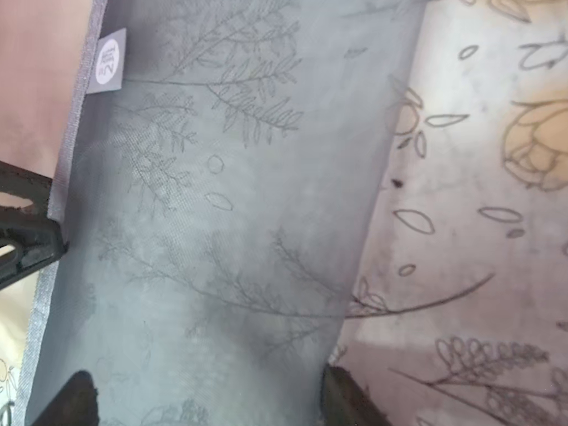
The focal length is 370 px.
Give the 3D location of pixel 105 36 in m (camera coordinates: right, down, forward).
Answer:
(-0.074, -0.069, 0.140)

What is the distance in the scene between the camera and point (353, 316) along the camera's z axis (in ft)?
0.349

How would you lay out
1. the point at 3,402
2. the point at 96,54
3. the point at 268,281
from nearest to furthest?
1. the point at 268,281
2. the point at 96,54
3. the point at 3,402

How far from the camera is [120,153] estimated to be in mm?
138

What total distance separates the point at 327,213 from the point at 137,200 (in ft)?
0.237

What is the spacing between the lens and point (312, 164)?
11.0 centimetres

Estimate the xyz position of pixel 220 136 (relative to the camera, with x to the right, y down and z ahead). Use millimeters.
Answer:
(-21, -24, 121)

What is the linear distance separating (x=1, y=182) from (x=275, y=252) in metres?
0.111

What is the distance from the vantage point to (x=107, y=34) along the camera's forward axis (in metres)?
0.140

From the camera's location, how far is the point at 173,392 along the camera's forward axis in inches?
5.14

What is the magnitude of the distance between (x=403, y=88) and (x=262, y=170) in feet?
0.141

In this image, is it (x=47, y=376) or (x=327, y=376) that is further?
(x=47, y=376)

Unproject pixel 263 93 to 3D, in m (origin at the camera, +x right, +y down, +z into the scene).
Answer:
(-0.007, -0.035, 0.115)

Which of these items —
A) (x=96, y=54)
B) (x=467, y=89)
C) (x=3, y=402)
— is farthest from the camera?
(x=3, y=402)

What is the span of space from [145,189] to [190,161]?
2.3 centimetres

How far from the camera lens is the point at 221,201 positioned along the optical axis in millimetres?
121

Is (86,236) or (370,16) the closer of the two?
(370,16)

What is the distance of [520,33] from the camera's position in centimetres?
9.2

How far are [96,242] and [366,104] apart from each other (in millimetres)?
114

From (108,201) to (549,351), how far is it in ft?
0.449

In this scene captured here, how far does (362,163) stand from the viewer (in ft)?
0.343

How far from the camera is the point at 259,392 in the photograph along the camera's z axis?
0.118 metres

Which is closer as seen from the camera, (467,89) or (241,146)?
(467,89)
